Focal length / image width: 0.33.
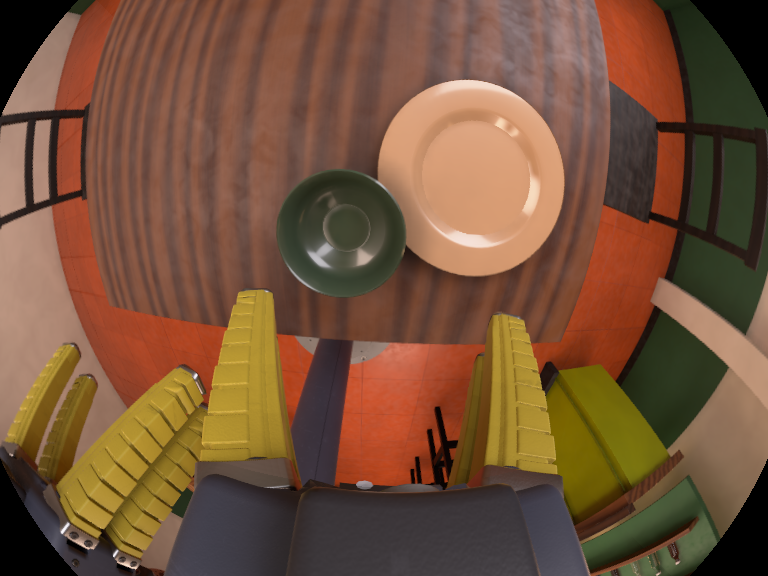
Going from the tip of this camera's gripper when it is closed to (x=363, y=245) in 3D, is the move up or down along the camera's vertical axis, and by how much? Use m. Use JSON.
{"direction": "up", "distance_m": 0.080}

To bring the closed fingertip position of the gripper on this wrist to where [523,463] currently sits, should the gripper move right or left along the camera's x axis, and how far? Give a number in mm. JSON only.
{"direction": "right", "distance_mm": 40}

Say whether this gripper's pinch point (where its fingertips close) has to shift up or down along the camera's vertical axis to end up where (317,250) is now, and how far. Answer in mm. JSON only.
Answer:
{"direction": "up", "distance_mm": 74}

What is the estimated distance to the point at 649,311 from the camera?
1310 millimetres

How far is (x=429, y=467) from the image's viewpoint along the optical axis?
1.978m

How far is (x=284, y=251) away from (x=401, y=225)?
0.449ft

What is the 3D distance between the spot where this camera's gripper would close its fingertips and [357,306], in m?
0.223

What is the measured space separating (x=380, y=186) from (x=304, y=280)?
139mm

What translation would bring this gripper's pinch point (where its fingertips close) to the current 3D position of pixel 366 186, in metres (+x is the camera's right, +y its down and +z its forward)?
(-0.018, -0.140, 0.124)

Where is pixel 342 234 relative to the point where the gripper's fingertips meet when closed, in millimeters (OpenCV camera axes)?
(-51, -94, 168)

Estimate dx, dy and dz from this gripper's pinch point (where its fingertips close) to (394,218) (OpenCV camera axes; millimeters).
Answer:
(13, -104, 131)

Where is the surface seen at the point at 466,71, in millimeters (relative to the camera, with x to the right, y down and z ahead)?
(105, -277, 228)

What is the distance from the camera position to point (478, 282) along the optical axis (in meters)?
0.351

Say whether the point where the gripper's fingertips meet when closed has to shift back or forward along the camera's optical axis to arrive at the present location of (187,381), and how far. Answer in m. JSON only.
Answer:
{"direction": "back", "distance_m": 0.057}

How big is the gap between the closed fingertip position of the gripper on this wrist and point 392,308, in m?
0.222

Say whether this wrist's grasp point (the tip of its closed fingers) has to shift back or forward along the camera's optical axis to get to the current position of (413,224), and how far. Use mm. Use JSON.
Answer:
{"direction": "forward", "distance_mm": 156}

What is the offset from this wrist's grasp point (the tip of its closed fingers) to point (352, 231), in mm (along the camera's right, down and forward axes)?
(-38, -97, 166)

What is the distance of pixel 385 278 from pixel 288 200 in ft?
0.454

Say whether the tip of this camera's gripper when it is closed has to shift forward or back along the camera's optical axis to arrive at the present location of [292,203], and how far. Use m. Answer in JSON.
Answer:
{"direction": "forward", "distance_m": 0.116}

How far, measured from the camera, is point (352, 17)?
0.629 feet
